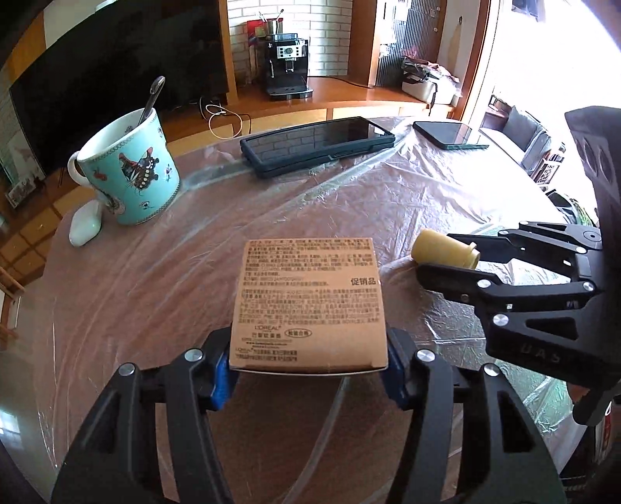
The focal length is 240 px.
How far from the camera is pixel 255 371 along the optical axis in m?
0.075

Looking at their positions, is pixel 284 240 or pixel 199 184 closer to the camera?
pixel 284 240

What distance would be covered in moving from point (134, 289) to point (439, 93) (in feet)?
5.438

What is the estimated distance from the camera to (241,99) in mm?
1020

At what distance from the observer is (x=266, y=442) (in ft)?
0.310

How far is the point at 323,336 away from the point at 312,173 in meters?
0.165

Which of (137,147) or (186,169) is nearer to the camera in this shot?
(137,147)

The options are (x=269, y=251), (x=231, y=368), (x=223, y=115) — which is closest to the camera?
(x=231, y=368)

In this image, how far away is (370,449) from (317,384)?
51 mm

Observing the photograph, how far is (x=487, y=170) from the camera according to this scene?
24.2cm

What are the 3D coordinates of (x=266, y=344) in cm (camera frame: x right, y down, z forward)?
(-1.5, 3.2, 7.8)

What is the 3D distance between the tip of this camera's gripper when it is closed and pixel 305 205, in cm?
9.1

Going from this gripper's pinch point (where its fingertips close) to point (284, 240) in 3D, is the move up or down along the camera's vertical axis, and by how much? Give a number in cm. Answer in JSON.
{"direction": "up", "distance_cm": 4.0}

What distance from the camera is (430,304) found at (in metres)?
0.141

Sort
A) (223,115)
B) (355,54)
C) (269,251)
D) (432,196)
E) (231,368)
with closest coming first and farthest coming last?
(231,368), (269,251), (432,196), (223,115), (355,54)

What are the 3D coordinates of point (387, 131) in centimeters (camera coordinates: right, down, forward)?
(9.0, -13.8, 23.6)

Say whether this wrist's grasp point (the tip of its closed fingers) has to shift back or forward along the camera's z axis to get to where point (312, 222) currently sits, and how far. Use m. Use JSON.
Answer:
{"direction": "forward", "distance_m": 0.046}

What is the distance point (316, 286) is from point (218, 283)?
8.4cm

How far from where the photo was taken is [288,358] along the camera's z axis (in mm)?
76

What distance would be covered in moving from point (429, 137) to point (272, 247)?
11.42 inches

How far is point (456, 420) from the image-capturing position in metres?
0.095

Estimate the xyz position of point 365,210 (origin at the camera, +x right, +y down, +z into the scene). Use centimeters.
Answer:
(4.6, -3.4, 18.6)

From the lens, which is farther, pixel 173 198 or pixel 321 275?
pixel 173 198

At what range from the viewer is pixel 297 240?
0.334 ft

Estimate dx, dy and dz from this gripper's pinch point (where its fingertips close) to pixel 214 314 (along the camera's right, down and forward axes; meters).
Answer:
(-0.057, 0.003, 0.005)

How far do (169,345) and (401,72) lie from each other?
177.9 cm

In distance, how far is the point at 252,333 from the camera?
80 millimetres
